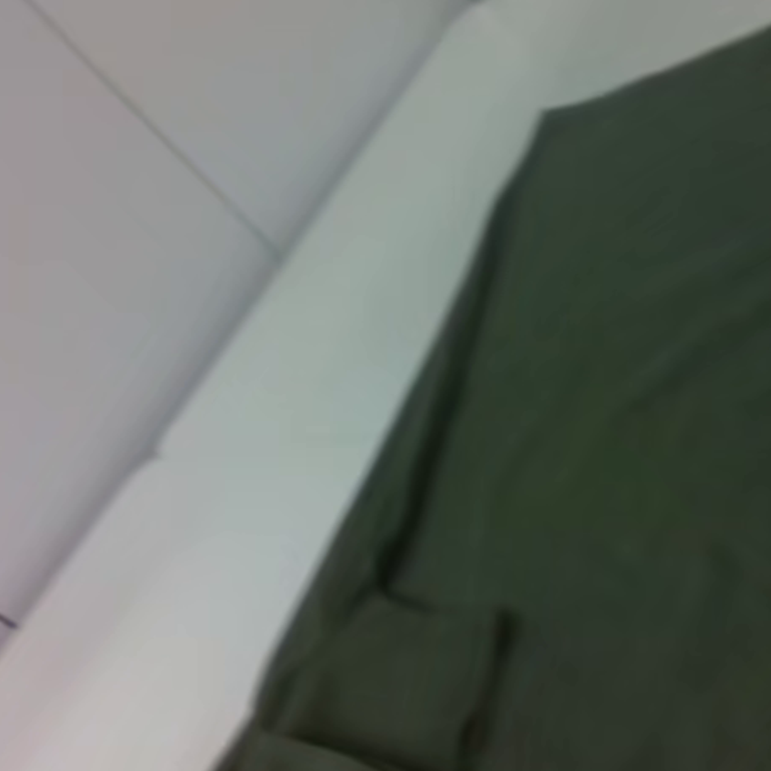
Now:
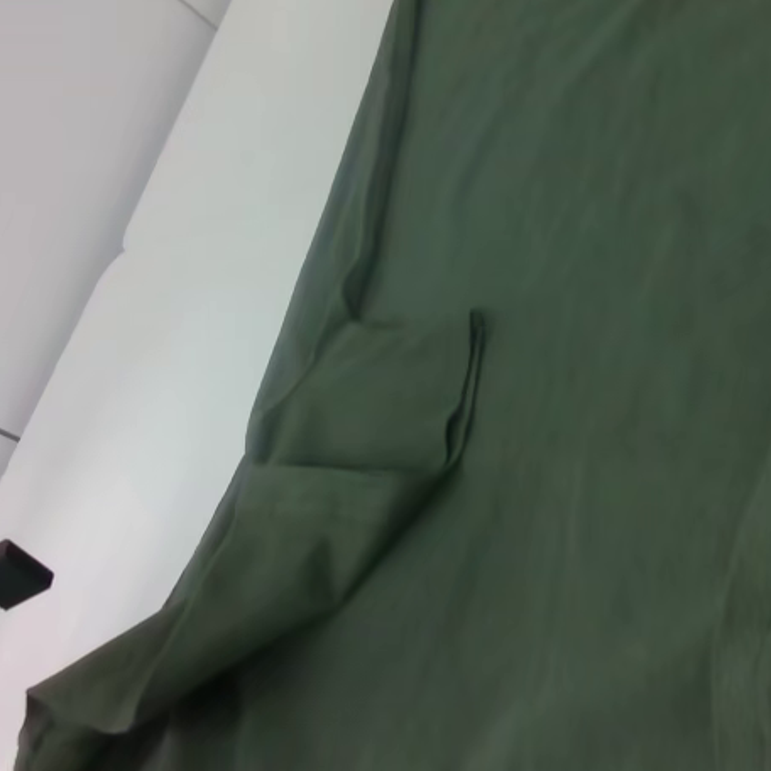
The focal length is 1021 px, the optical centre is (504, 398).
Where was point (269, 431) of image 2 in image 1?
[280, 693]
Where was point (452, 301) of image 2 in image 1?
[481, 596]
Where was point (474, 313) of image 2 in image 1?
[501, 615]
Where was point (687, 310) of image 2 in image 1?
[713, 667]
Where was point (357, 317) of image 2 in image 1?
[385, 587]
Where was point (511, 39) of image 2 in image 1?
[565, 347]
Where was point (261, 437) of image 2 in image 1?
[270, 699]
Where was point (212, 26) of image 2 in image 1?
[279, 257]
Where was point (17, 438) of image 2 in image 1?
[14, 626]
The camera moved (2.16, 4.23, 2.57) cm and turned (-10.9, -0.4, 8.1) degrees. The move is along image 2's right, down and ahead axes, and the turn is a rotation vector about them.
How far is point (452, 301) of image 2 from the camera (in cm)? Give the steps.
Same point in image 1: (481, 596)
Lens distortion: small
With the camera's turn undone = (481, 596) rotated by (10.9, 0.4, -8.1) degrees = (503, 401)
Disparity in y = 401 - 301 = 100 px
Pixels from centre = 401 - 398 = 3 px
Depth = (focal length * move down - pixels from centre * move ahead) / disparity = (1021 * 4.23 - 3 * 2.57) / 100 = (4318.83 - 7.71) / 100 = 4311.12 / 100 = 43.1 cm
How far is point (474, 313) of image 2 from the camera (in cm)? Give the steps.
Same point in image 1: (501, 615)
Lens distortion: small
With the camera's turn undone = (501, 615) rotated by (10.9, 0.4, -8.1) degrees = (525, 416)
Disparity in y = 416 - 313 = 103 px
Pixels from centre = 416 - 398 = 18 px
Depth = (focal length * move down - pixels from centre * move ahead) / disparity = (1021 * 4.23 - 18 * 2.57) / 103 = (4318.83 - 46.26) / 103 = 4272.57 / 103 = 41.5 cm
